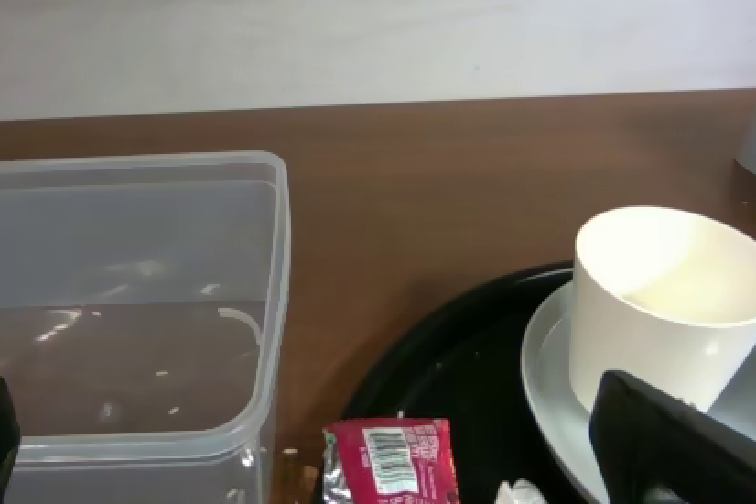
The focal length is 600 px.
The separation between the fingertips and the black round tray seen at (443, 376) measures 236 mm.
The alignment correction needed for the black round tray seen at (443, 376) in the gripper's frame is 71 mm to the right and 150 mm down.
